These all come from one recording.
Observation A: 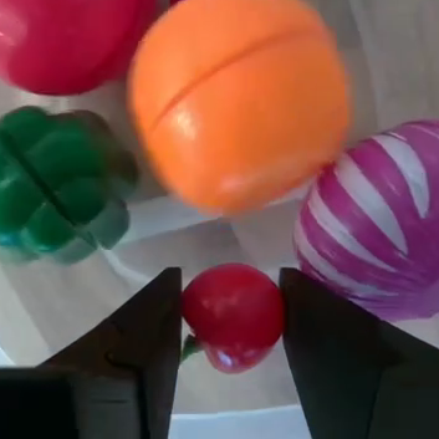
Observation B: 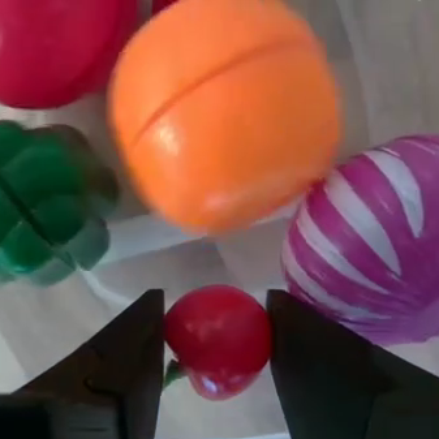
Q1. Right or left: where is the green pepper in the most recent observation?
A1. left

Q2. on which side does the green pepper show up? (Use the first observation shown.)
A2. left

